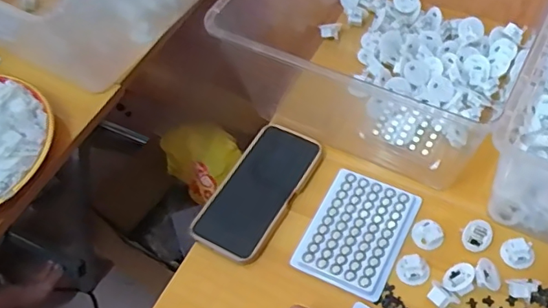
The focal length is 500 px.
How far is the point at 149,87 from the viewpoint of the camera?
115.8 cm

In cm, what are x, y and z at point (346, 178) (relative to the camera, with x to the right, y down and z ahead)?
(8.0, 2.7, 53.7)

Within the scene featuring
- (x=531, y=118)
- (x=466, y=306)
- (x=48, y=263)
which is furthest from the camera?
(x=48, y=263)

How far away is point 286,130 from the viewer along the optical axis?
22.51 inches

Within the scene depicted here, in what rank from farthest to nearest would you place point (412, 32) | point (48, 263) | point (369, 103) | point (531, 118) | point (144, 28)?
point (48, 263) → point (144, 28) → point (412, 32) → point (369, 103) → point (531, 118)

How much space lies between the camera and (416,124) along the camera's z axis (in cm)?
55.6

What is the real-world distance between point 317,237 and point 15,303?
23.75 inches

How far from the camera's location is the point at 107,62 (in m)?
0.635

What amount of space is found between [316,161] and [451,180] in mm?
150

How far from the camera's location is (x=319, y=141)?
0.567 meters

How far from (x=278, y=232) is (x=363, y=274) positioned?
0.328 ft

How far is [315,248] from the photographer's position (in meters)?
0.495

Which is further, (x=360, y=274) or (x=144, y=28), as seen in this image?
(x=144, y=28)

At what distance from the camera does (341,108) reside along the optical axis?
1.898 feet

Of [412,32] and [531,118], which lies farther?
[412,32]

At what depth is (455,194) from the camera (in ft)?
1.738

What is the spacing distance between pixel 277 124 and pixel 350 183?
112 millimetres

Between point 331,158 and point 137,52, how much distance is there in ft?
0.983

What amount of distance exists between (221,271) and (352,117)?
0.227m

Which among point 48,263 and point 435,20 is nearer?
point 435,20

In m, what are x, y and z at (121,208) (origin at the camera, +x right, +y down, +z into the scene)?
(-0.288, 0.107, 0.980)

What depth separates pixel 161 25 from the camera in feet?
2.355

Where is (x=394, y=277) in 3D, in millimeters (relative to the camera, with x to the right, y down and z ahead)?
(121, 124, 480)
